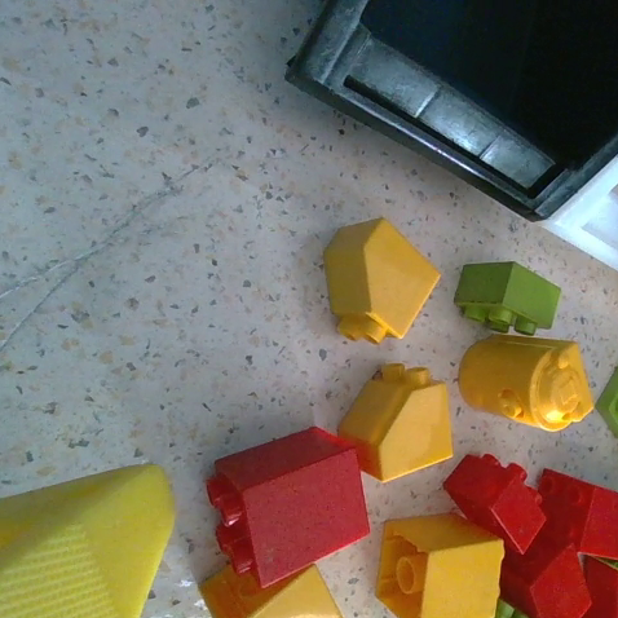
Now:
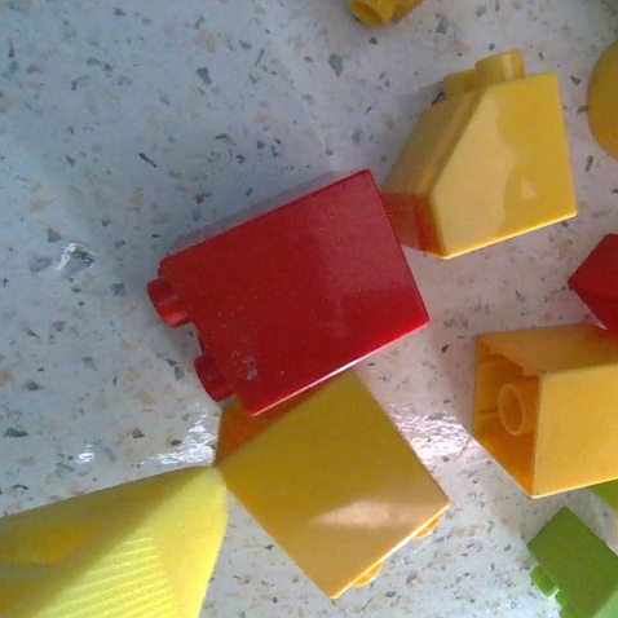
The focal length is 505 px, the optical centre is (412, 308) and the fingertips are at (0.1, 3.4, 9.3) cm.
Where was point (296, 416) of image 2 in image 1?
[286, 592]
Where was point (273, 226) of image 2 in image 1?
[295, 478]
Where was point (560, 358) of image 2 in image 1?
[439, 540]
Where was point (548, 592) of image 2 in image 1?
out of view
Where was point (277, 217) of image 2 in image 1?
[298, 473]
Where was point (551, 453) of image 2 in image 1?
[433, 607]
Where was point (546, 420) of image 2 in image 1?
[430, 584]
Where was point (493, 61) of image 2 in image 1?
[415, 374]
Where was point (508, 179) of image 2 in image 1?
[418, 438]
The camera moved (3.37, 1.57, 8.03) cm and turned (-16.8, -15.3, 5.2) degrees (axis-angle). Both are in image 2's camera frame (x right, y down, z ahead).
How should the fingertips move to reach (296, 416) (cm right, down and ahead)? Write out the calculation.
Match in image 1: (286, 592)
Lens distortion: small
With the camera's turn undone = (286, 592) rotated by (16.8, 15.3, -5.2) degrees = (447, 419)
Disparity in x = 447 - 296 = 151 px
Pixels from centre = 447 - 412 = 35 px
Depth = (focal length * move right - pixels from centre * move ahead) / disparity = (505 * 3.37 - 35 * 8.03) / 151 = (1701.85 - 281.05) / 151 = 1420.8 / 151 = 9.4 cm
Right of the camera = (x - centre x) * depth / focal length = (296 - 412) * 9.4 / 505 = -2.2 cm
Down from the camera = (y - centre y) * depth / focal length = (416 - 308) * 9.4 / 505 = 2.0 cm
From the fingertips = (right, down, depth) - fingertips = (-2.2, 2.0, 9.4) - (0.1, 3.4, 9.3) = (-2.3, -1.4, 0.1) cm
Is that point where the fingertips would close? maybe
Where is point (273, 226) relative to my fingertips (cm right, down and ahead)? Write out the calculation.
Match in image 1: (295, 478)
Lens distortion: small
With the camera's turn undone = (295, 478) rotated by (16.8, 15.3, -5.2) degrees = (443, 325)
Disparity in x = 443 - 273 = 170 px
Pixels from centre = 443 - 412 = 31 px
Depth = (focal length * move right - pixels from centre * move ahead) / disparity = (505 * 3.37 - 31 * 8.03) / 170 = (1701.85 - 248.93) / 170 = 1452.92 / 170 = 8.5 cm
Right of the camera = (x - centre x) * depth / focal length = (273 - 412) * 8.5 / 505 = -2.3 cm
Down from the camera = (y - centre y) * depth / focal length = (226 - 308) * 8.5 / 505 = -1.4 cm
From the fingertips = (right, down, depth) - fingertips = (-2.3, -1.4, 8.5) - (0.1, 3.4, 9.3) = (-2.4, -4.8, -0.8) cm
Is that point where the fingertips would close? no
